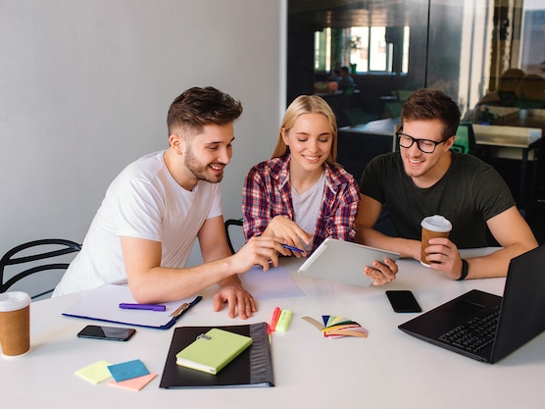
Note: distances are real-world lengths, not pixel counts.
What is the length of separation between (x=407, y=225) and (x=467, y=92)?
1.61 metres

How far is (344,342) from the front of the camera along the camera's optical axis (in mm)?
1543

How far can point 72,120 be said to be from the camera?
3013mm

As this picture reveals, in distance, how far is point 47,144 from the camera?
9.57ft

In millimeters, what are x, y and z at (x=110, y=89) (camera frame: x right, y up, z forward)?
(-889, 629, 3181)

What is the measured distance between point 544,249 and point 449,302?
1.43 feet

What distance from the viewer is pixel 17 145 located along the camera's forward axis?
279cm

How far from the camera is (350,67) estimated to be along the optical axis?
4.15 metres

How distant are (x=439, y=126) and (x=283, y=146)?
62cm

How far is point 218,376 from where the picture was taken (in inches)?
53.5

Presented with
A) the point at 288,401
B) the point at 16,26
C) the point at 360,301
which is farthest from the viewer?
the point at 16,26

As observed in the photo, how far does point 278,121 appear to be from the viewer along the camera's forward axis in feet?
14.4

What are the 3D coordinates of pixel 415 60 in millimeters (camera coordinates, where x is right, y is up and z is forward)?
(947, 957, 3834)

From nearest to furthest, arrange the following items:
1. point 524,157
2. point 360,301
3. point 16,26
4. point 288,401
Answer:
point 288,401, point 360,301, point 16,26, point 524,157

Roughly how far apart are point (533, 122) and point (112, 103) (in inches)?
99.4

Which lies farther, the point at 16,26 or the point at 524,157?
the point at 524,157

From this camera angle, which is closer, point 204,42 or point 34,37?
point 34,37

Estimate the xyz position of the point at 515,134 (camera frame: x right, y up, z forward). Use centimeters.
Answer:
(154, 44, 365)

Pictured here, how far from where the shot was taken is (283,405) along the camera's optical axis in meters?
1.26

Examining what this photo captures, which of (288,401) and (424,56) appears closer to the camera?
(288,401)

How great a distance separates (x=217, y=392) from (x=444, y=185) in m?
1.45

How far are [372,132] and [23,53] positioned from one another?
2.35m

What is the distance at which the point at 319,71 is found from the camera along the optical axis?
4.27 m
